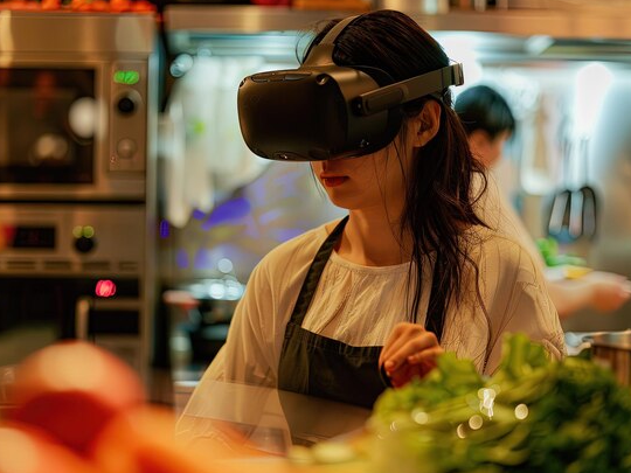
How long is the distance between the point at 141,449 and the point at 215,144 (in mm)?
2996

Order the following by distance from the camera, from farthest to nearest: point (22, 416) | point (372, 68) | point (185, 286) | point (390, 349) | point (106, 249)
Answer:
point (185, 286) > point (106, 249) > point (372, 68) > point (390, 349) > point (22, 416)

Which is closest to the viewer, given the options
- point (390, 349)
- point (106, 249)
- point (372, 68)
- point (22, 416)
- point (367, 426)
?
point (22, 416)

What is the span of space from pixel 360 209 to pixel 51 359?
939mm

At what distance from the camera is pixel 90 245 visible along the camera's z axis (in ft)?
9.62

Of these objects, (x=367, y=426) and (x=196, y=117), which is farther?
(x=196, y=117)

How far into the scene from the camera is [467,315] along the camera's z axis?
135 cm

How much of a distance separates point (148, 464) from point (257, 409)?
70cm

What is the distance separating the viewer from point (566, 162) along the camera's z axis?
359 cm

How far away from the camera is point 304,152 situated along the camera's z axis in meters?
1.22

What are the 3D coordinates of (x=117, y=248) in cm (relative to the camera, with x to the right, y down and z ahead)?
(-58, 3, 294)

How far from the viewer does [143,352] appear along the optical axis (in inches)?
115

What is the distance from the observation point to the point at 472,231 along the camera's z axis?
144 cm

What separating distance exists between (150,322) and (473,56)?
4.61 feet

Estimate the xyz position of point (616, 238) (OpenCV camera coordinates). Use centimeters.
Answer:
(111, 1, 364)

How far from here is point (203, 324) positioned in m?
3.28

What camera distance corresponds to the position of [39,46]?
2.93m

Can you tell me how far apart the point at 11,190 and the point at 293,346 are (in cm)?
178

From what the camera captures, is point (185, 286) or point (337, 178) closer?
point (337, 178)

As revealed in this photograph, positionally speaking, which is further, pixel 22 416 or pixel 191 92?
pixel 191 92

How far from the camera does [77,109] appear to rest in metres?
2.97

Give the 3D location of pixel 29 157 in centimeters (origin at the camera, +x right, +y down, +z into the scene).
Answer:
(-85, -24, 297)

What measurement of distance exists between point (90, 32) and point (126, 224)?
0.57m
